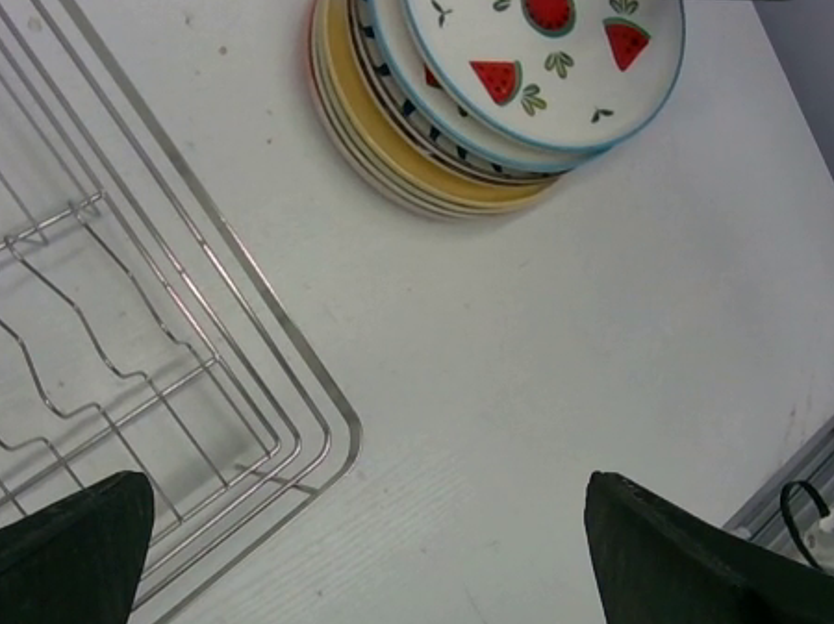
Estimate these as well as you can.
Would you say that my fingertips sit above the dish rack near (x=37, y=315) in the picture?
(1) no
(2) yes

1

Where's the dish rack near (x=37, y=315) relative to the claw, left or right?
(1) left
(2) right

1

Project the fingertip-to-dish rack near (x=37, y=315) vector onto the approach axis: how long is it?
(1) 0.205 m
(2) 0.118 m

1

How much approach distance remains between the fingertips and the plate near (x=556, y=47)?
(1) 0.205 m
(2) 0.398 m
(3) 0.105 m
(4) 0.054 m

2

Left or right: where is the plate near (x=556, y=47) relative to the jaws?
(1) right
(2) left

1

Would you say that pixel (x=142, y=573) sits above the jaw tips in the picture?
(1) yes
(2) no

2

